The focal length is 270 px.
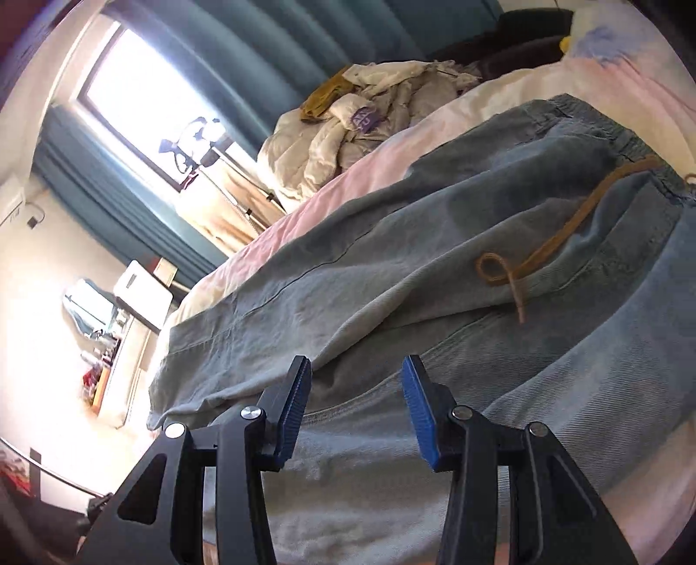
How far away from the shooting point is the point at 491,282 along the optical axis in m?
0.189

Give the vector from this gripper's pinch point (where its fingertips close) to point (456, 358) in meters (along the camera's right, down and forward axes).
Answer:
(0.075, 0.012, 0.054)

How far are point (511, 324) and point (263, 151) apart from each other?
1.146m

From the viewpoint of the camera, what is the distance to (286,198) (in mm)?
974

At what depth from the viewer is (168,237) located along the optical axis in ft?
4.760

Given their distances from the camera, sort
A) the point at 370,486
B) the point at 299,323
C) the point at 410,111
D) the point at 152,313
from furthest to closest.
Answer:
the point at 152,313 → the point at 410,111 → the point at 299,323 → the point at 370,486

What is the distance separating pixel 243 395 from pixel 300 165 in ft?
2.887

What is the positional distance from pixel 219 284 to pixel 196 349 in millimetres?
172

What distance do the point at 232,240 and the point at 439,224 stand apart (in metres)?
1.282

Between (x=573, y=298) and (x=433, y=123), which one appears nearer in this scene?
(x=573, y=298)

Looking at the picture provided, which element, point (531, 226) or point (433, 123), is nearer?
point (531, 226)

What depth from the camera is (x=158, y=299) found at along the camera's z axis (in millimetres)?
1178

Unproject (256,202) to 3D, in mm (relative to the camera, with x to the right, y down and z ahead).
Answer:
(-522, -483, 1302)

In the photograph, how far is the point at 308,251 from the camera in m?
0.381

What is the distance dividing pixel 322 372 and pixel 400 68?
975 mm

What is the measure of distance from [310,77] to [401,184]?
1196 mm

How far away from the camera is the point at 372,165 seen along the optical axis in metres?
0.433

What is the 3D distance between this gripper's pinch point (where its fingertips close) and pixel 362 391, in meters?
0.113

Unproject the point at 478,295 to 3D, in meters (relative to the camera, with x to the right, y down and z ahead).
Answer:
(0.098, 0.002, 0.194)

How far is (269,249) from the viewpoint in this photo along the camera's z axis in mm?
497

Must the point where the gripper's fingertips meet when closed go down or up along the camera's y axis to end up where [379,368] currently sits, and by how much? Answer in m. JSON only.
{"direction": "down", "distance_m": 0.030}

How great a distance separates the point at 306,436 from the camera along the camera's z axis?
0.770 feet

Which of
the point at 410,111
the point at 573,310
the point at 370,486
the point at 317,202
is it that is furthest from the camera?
the point at 410,111

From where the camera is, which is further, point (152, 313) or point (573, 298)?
point (152, 313)

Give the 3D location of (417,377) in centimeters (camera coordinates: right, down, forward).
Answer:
(2.4, 3.3, 9.7)

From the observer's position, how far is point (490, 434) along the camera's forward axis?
6.3 cm

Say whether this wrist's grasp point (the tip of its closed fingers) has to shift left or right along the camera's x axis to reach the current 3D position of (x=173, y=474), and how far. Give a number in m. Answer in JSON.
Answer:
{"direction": "left", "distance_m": 0.049}
